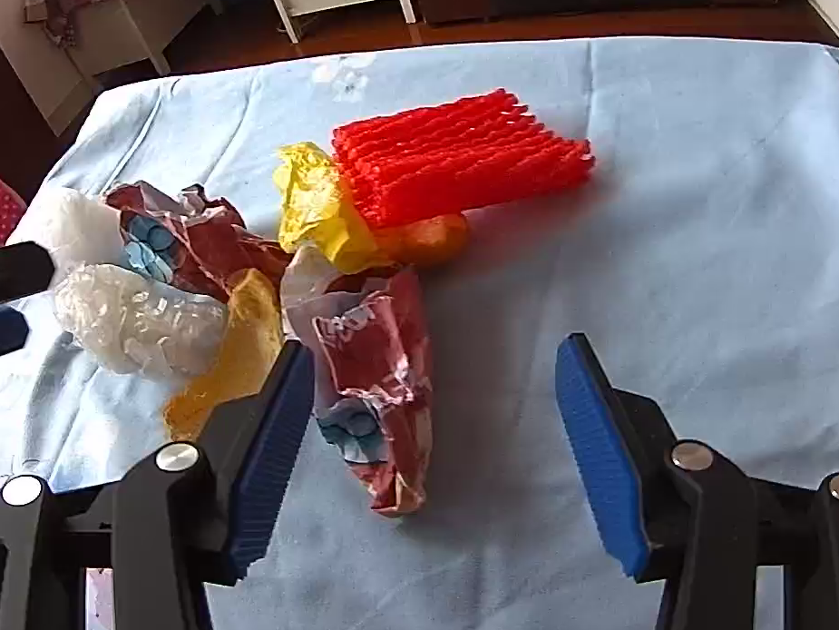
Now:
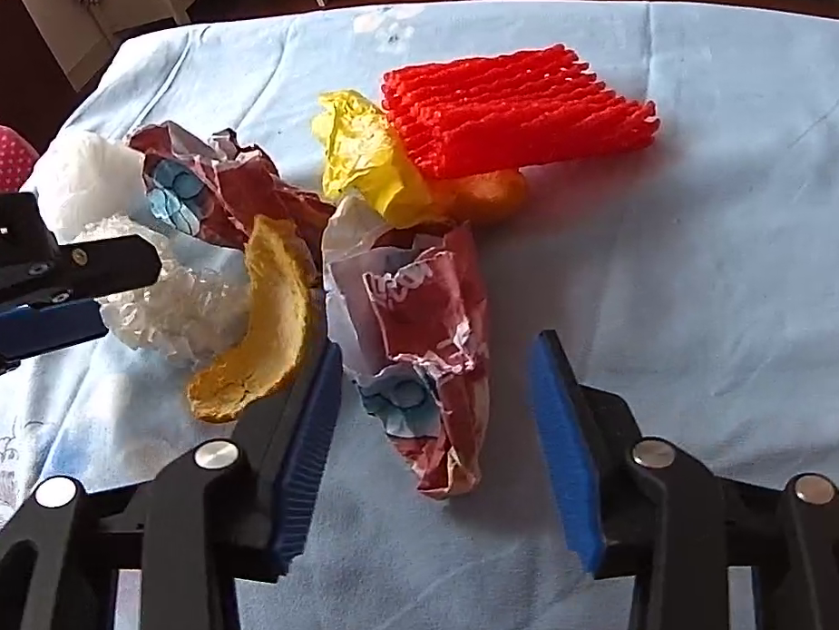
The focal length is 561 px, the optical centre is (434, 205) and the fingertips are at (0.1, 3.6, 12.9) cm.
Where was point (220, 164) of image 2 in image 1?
[189, 219]
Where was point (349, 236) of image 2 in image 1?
[305, 282]
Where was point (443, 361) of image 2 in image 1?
[387, 394]
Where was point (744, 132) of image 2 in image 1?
[681, 161]
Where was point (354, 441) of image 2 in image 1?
[317, 467]
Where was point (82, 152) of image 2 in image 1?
[64, 208]
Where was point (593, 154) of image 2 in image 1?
[530, 195]
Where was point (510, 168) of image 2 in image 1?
[451, 212]
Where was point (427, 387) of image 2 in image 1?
[375, 418]
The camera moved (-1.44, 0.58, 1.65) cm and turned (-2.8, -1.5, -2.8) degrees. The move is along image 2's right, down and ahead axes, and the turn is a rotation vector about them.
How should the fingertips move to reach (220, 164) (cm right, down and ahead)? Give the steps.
In image 1: (189, 219)
Lens distortion: too large to triangulate
Depth by eye ≈ 18.2 cm
Right of the camera ≈ -7.3 cm
Down from the camera ≈ -1.4 cm
Offset = (right, down, depth) − fingertips = (-7.3, -1.4, 18.2) − (0.1, 3.6, 12.9) = (-7.4, -5.0, 5.3) cm
Between the fingers? no
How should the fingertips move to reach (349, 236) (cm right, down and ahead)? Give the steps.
In image 1: (305, 282)
Lens distortion: too large to triangulate
Depth by eye ≈ 17.6 cm
Right of the camera = (x − centre x) × depth / focal length = (349 − 434) × 17.6 / 561 = -2.7 cm
Down from the camera = (y − centre y) × depth / focal length = (236 − 205) × 17.6 / 561 = 1.0 cm
Offset = (right, down, depth) − fingertips = (-2.7, 1.0, 17.6) − (0.1, 3.6, 12.9) = (-2.8, -2.6, 4.7) cm
Between the fingers? no
